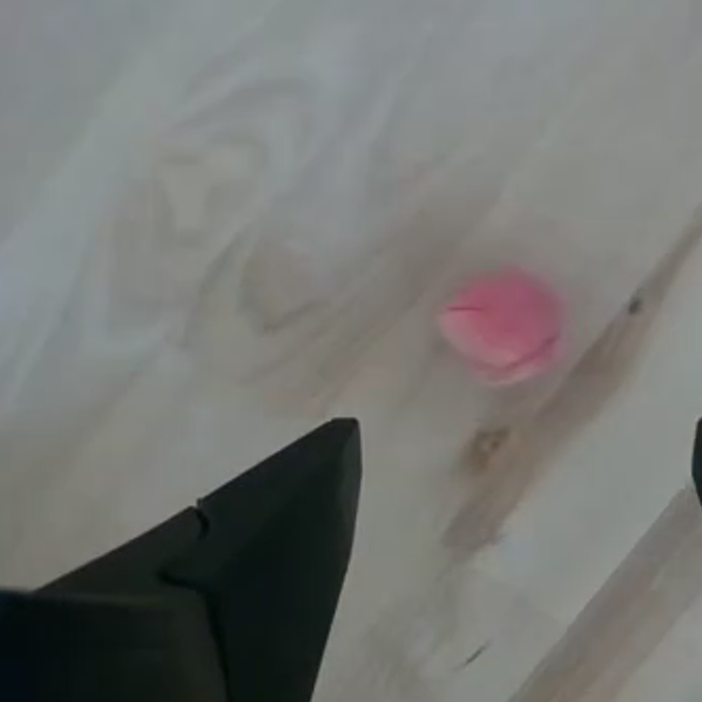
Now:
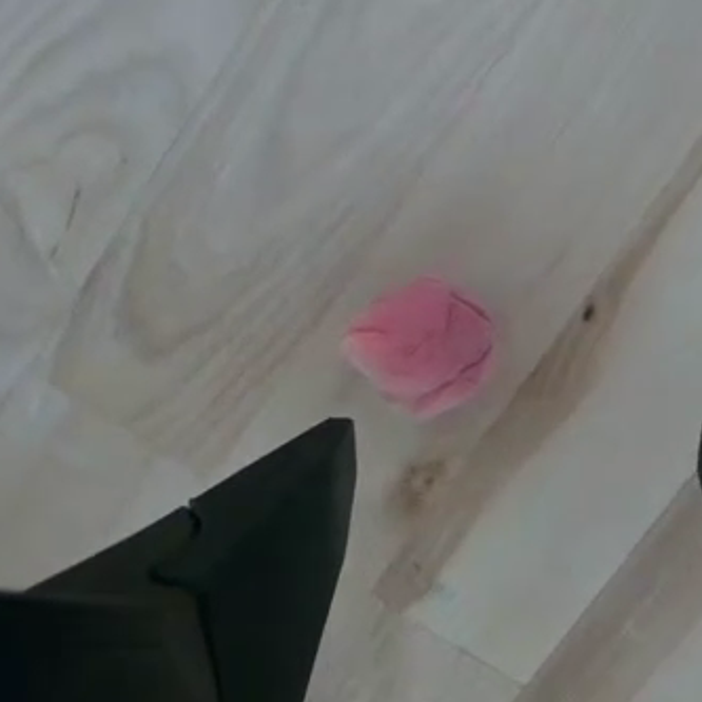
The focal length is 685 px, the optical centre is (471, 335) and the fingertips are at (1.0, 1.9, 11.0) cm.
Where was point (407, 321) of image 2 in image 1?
[495, 301]
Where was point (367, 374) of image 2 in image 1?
[457, 345]
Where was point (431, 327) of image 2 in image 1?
[515, 307]
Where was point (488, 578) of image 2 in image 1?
[541, 531]
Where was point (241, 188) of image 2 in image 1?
[352, 192]
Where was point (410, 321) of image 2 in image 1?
[496, 301]
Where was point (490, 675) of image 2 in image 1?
[540, 616]
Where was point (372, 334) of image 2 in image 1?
[463, 312]
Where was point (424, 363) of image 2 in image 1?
[507, 337]
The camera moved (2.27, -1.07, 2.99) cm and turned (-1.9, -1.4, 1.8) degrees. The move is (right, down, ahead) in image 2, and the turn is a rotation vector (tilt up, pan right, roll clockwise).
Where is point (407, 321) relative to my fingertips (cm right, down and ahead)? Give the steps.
Same point in image 1: (495, 301)
Lens distortion: small
Corrected for the turn = (495, 301) rotated by (1.9, 1.4, -1.8) degrees = (510, 277)
Shift in x = 510 - 407 = 103 px
Pixels from centre = 510 - 471 = 39 px
Depth = (focal length * move right - pixels from centre * move ahead) / shift = (685 * 2.27 - 39 * 2.99) / 103 = (1554.95 - 116.61) / 103 = 1438.34 / 103 = 14.0 cm
Right of the camera = (x - centre x) * depth / focal length = (407 - 471) * 14.0 / 685 = -1.3 cm
Down from the camera = (y - centre y) * depth / focal length = (321 - 335) * 14.0 / 685 = -0.3 cm
Offset = (right, down, depth) - fingertips = (-1.3, -0.3, 14.0) - (1.0, 1.9, 11.0) = (-2.3, -2.2, 3.0) cm
Between the fingers? no
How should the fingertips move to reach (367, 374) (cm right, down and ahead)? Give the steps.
Same point in image 1: (457, 345)
Lens distortion: small
Corrected for the turn = (457, 345) rotated by (1.9, 1.4, -1.8) degrees = (474, 322)
Shift in x = 474 - 367 = 107 px
Pixels from centre = 474 - 471 = 3 px
Depth = (focal length * move right - pixels from centre * move ahead) / shift = (685 * 2.27 - 3 * 2.99) / 107 = (1554.95 - 8.97) / 107 = 1545.98 / 107 = 14.4 cm
Right of the camera = (x - centre x) * depth / focal length = (367 - 471) * 14.4 / 685 = -2.2 cm
Down from the camera = (y - centre y) * depth / focal length = (374 - 335) * 14.4 / 685 = 0.8 cm
Offset = (right, down, depth) - fingertips = (-2.2, 0.8, 14.4) - (1.0, 1.9, 11.0) = (-3.2, -1.1, 3.4) cm
Between the fingers? no
